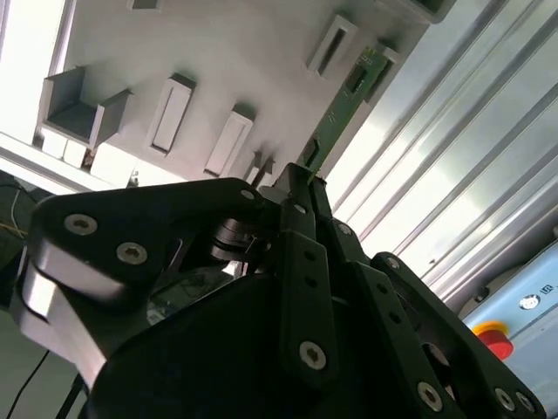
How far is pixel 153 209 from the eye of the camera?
0.282 feet

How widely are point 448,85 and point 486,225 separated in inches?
5.44

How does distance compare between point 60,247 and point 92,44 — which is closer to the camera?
point 60,247

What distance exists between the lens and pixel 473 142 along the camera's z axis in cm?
27.0

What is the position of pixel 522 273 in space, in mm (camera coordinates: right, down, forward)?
(211, 57, 294)

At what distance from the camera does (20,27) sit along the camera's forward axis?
234 millimetres

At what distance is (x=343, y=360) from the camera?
7.5cm

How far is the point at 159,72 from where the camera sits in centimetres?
24.0

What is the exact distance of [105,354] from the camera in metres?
0.06

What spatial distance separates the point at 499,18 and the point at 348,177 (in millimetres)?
147

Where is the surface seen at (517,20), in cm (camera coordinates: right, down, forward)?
(15.9, -12.4, 22.7)

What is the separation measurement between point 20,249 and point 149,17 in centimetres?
152.1

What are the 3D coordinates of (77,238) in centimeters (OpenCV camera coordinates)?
(-4.0, 0.6, 6.8)

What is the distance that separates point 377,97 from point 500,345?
24.9cm

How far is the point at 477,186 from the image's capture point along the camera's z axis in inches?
11.40

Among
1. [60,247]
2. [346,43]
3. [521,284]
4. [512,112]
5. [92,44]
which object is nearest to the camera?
[60,247]

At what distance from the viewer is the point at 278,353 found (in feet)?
0.20

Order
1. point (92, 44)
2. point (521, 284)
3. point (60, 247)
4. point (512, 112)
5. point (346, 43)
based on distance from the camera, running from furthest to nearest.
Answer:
1. point (521, 284)
2. point (512, 112)
3. point (92, 44)
4. point (346, 43)
5. point (60, 247)

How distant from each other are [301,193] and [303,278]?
5.9 centimetres

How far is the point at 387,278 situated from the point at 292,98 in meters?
0.18

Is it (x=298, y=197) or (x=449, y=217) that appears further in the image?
(x=449, y=217)

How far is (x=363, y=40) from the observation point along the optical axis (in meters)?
0.23
